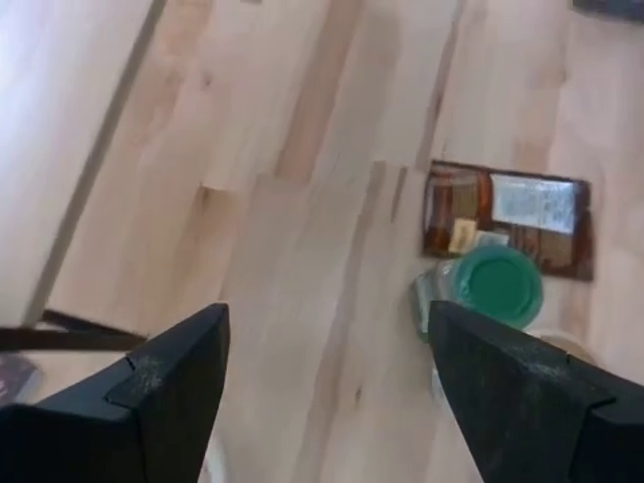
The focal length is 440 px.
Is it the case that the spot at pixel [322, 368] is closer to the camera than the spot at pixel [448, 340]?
No.
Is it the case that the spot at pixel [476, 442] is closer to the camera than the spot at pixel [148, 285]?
Yes.
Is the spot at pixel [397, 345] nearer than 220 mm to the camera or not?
No.
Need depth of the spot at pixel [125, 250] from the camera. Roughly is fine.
333 mm.
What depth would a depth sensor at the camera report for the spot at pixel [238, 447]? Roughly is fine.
300 mm.
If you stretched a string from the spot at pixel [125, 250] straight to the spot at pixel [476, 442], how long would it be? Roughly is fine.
310 mm.
